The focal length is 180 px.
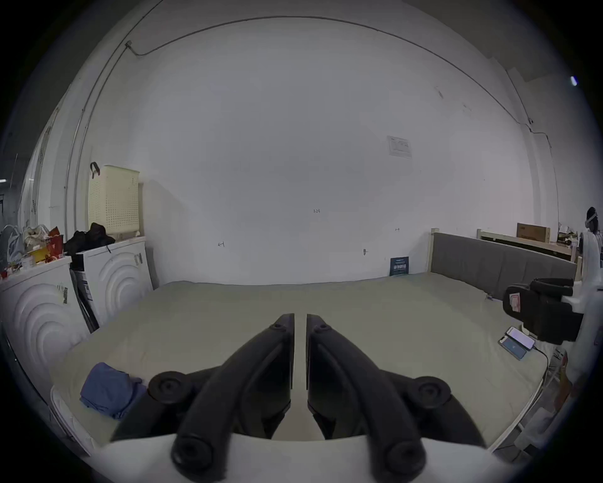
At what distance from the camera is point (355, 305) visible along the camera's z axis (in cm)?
80.7

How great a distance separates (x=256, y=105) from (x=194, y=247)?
1081 mm

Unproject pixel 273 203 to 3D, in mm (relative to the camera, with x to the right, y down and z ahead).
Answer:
(-179, -245, 1098)

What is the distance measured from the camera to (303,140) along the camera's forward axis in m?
1.05

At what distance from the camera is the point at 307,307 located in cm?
80.9

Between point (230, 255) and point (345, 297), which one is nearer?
point (345, 297)

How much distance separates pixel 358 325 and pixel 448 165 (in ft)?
5.19

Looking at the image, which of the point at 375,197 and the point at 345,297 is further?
the point at 375,197

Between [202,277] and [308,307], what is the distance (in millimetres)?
806

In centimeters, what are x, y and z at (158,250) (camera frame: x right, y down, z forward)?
(-110.0, 6.4, 107.1)

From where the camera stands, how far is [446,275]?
37.92 inches

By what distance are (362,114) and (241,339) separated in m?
1.53

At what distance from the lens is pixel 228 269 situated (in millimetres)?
1133

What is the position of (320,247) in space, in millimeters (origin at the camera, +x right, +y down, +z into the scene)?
(123, 34, 1162)

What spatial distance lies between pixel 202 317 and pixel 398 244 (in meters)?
1.33

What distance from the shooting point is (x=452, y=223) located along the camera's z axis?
4.042 ft

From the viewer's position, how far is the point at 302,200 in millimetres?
1111

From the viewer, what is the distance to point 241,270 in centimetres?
113.9

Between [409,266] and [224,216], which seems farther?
[409,266]

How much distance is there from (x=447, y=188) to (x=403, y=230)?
0.64 meters

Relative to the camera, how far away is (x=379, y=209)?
1.16 meters
